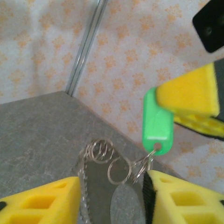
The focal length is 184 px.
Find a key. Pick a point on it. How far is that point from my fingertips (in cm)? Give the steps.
Where the fingertips would meet: at (112, 180), depth ≈ 9.4 cm
Key: at (158, 116), depth ≈ 12.9 cm
Forward = object depth - fingertip depth = 12.9 - 9.4 = 3.5 cm
Right of the fingertips ≈ 3.3 cm
Down from the fingertips ≈ -3.2 cm
Total distance = √(forward² + right² + down²) = √(3.5² + 3.3² + (-3.2)²) = 5.8 cm
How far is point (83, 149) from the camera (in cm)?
58.1
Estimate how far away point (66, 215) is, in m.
0.07
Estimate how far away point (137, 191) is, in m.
0.54
